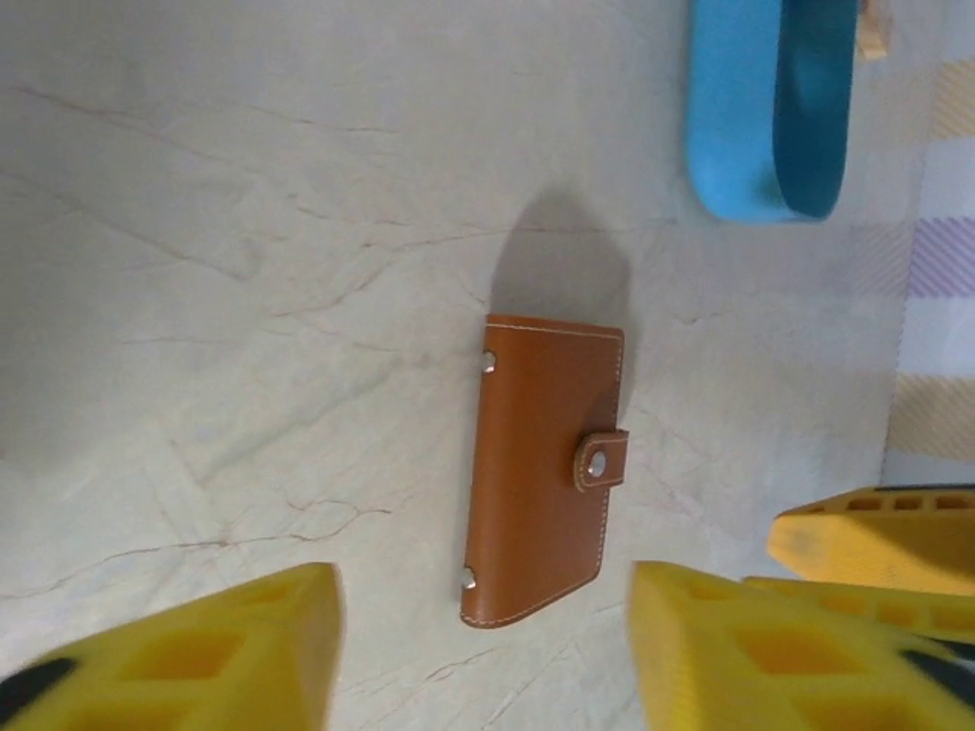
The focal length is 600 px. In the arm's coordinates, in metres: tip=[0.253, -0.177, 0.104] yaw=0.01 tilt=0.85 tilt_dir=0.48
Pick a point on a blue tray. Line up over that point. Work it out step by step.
Blue tray: at (732, 122)
Going straight down, the gripper lands at: (241, 482)
Offset right in the picture: about 0.203 m
Offset up in the picture: about 0.122 m
Picture right, in the arm's axes = (cos(yaw), sin(yaw)) = (cos(0.01), sin(0.01)) = (1.000, 0.010)
Picture up, in the arm's axes = (-sin(yaw), cos(yaw)) = (-0.010, 1.000)
Move = offset right * picture right + offset up * picture up = 0.203 * (1.000, 0.010) + 0.122 * (-0.010, 1.000) = (0.202, 0.124) m
Target = tip + move = (0.253, -0.177) + (0.202, 0.124) = (0.455, -0.053) m
Length of the move = sqrt(0.202^2 + 0.124^2) = 0.237 m
Lined up before the move (within 0.02 m)? 0.237 >= 0.02, so no
